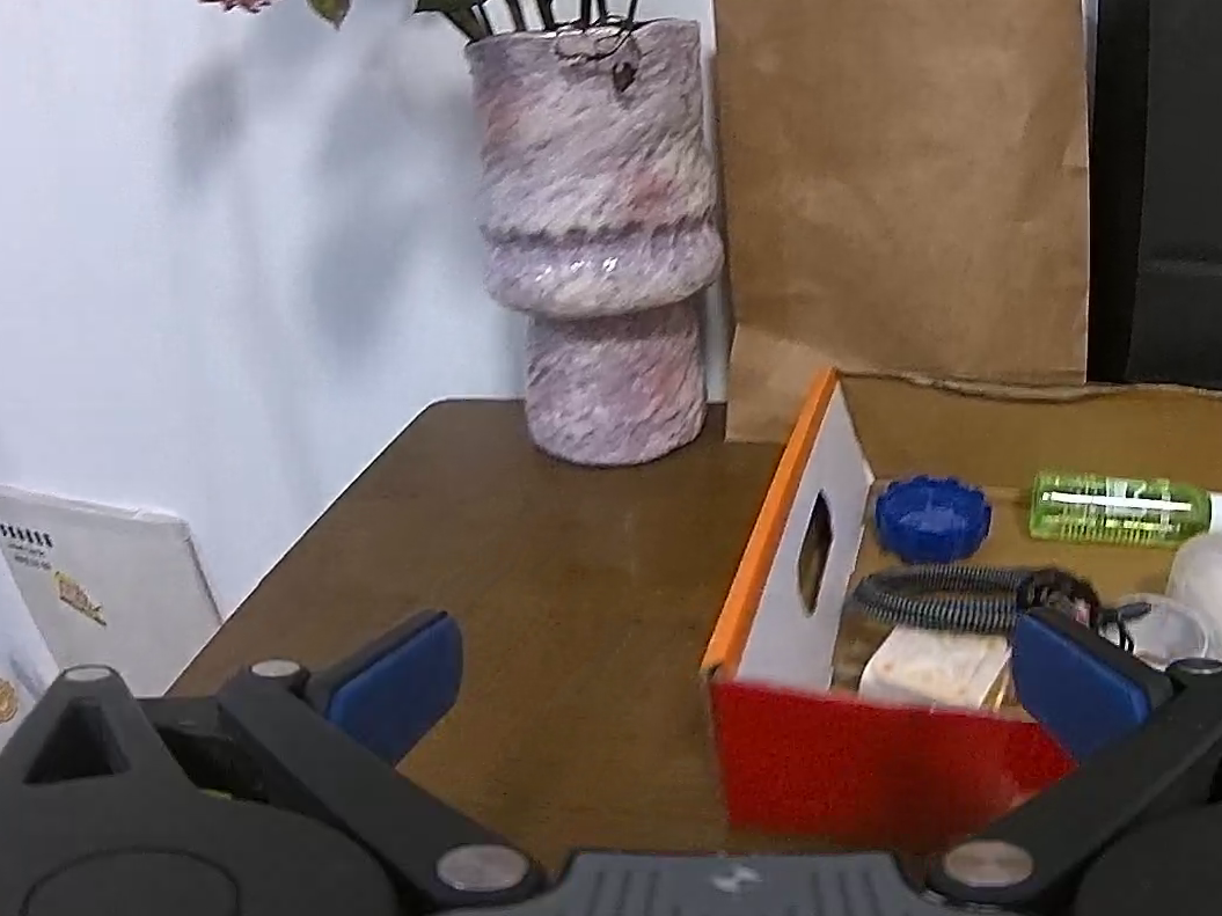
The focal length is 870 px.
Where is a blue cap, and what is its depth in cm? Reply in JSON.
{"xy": [933, 520], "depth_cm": 38.5}
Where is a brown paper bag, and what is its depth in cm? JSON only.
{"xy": [901, 123], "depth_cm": 43.5}
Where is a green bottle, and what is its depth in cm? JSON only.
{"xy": [1081, 510], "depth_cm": 37.8}
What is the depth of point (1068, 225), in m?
0.437
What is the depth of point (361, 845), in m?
0.061
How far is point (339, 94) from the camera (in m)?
0.533
